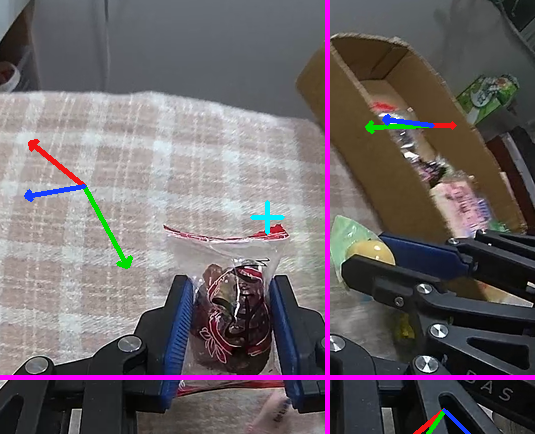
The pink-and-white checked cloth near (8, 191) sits 14 cm from the camera.
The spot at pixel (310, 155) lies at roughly 25 cm from the camera.
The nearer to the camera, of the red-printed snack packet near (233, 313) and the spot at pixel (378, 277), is the red-printed snack packet near (233, 313).
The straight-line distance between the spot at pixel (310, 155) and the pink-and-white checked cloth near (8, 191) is 22 cm.
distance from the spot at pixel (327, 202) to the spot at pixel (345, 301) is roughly 7 cm
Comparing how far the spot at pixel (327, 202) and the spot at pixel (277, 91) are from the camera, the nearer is the spot at pixel (327, 202).
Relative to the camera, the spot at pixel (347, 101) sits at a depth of 22 cm.
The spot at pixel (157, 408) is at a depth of 6 cm.
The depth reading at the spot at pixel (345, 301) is 21 cm.
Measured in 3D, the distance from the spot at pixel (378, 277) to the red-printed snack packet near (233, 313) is 7 cm.
